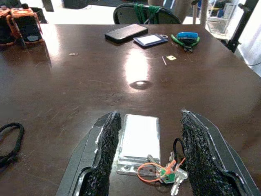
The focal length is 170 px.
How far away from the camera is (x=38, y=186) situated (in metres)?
0.215

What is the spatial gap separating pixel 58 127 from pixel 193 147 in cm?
25.2

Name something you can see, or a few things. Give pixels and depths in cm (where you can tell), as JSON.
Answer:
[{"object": "keys", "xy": [169, 176], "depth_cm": 22.3}, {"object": "clear card sleeve", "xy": [139, 141]}]

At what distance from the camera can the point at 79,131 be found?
28.1cm

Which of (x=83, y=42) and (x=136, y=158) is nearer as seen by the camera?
(x=136, y=158)

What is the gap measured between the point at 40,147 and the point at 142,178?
0.159 meters

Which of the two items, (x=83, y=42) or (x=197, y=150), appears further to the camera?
(x=83, y=42)

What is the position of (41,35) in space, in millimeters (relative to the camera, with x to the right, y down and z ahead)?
(-287, -203, 539)

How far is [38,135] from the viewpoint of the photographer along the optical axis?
27.3cm

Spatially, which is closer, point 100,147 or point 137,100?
point 100,147

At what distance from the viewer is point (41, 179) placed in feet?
0.726

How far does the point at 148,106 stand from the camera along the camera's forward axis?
1.081 ft

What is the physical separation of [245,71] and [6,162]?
53.7 cm

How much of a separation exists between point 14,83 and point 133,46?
0.340 m

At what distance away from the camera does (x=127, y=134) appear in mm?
277

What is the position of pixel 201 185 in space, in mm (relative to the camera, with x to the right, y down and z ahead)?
(32, 39, 76)

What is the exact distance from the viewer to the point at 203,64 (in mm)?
461

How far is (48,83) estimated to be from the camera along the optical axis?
14.94 inches
